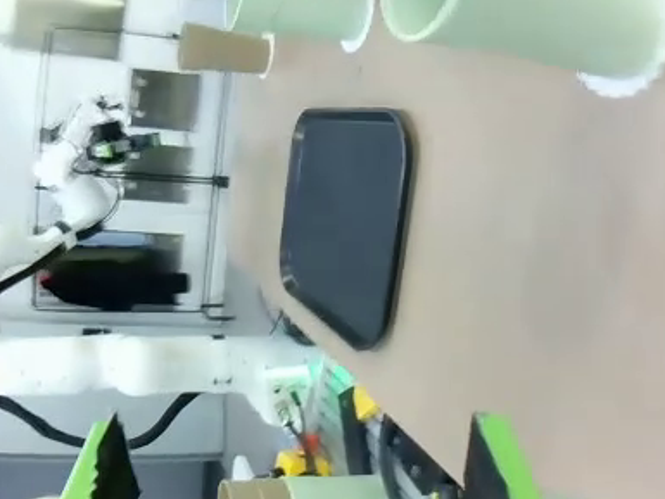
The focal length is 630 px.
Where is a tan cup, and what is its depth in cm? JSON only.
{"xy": [208, 50], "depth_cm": 103.7}
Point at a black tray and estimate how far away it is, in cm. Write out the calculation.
Location: (346, 206)
Edge pixels: (332, 329), (356, 111)
Apparent size = √((356 - 332)² + (329 - 111)²) = 219 px
Physical size ≈ 26.0 cm
Distance from the camera = focal length × physical size / apparent size = 630 × 26.0 / 219 = 74.8 cm
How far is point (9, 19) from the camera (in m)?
3.814
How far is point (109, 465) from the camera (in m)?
0.118
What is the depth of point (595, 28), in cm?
30.1
